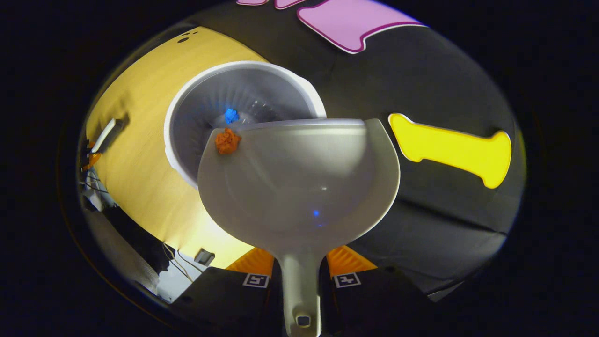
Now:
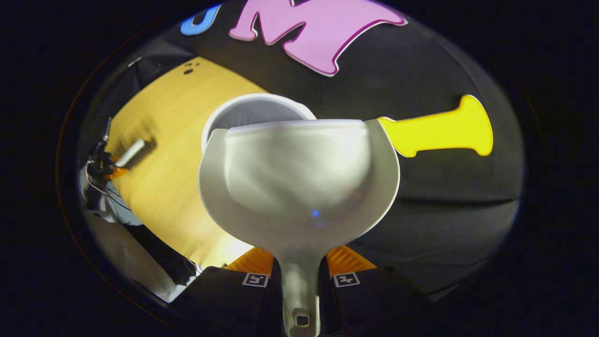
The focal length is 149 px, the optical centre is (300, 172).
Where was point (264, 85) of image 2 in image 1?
[262, 53]
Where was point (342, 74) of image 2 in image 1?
[367, 53]
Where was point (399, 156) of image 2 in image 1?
[402, 161]
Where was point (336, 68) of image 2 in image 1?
[362, 46]
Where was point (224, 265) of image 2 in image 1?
[201, 248]
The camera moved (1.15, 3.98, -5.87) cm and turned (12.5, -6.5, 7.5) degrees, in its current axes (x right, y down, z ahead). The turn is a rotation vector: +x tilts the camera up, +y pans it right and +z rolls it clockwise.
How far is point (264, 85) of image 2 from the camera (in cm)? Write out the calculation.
Same point in image 1: (262, 53)
Lens distortion: too large to triangulate
Depth by eye ≈ 41.1 cm
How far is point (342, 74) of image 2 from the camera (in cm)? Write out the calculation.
Same point in image 1: (367, 53)
Lens distortion: too large to triangulate
Depth by eye ≈ 24.5 cm
